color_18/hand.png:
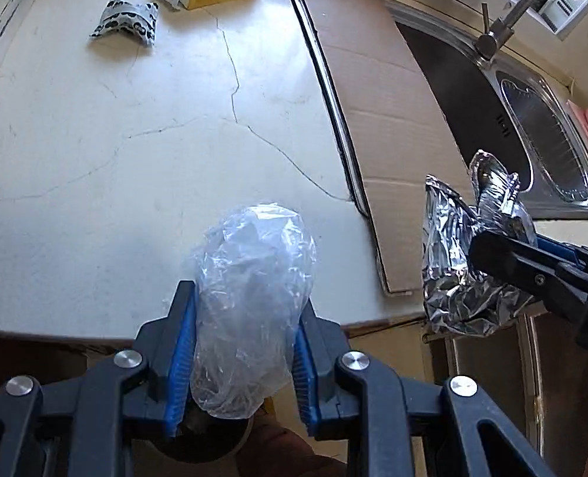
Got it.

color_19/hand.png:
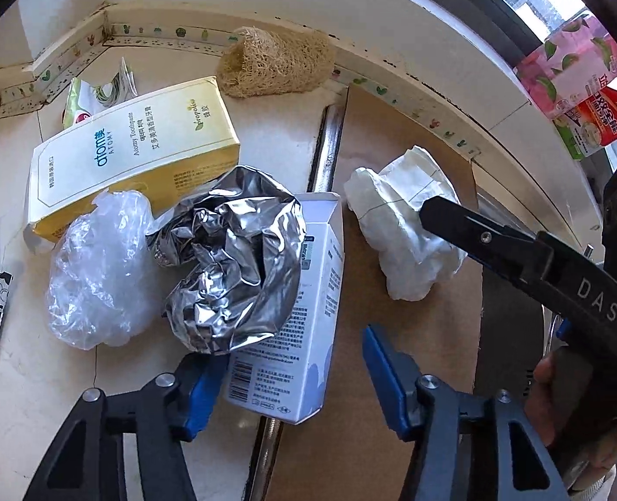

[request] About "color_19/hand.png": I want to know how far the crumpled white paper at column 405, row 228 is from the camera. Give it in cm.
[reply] I'd estimate 12.4 cm.
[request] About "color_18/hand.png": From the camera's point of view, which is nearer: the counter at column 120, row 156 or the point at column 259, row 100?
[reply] The counter at column 120, row 156, it seems.
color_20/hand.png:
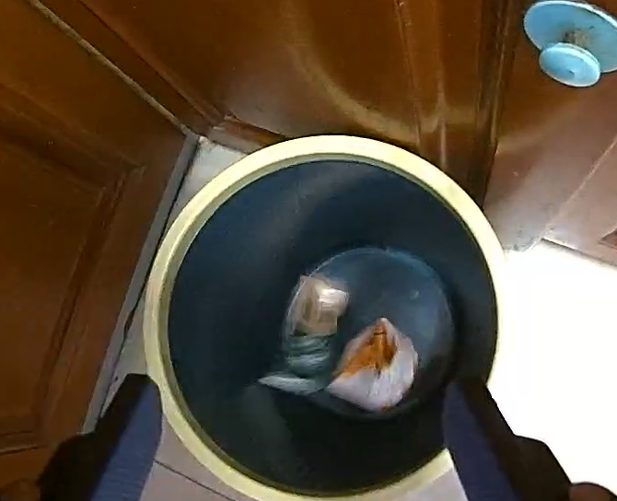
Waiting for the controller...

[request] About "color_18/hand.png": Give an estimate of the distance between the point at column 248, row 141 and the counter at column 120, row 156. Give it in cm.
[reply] Roughly 10.3 cm in a straight line.
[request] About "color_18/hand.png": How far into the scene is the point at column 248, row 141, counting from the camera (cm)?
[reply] It's about 28.5 cm away.
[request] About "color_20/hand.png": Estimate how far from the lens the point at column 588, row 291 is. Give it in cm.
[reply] Maybe 51.3 cm.
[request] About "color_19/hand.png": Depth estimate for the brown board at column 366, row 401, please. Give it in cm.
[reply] It's roughly 13.6 cm from the lens.
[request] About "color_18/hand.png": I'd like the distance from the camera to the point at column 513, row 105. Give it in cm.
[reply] That's 58.5 cm.
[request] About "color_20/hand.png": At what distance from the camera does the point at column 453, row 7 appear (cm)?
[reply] That's 18.1 cm.
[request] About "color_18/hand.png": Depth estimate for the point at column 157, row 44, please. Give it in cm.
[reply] I'd estimate 29.0 cm.
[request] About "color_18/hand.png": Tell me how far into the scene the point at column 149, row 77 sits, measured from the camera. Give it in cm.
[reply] 27.2 cm, roughly.
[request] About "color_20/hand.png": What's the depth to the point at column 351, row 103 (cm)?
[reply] Looks like 32.2 cm.
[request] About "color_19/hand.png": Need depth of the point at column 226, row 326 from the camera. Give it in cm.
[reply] Maybe 7.7 cm.
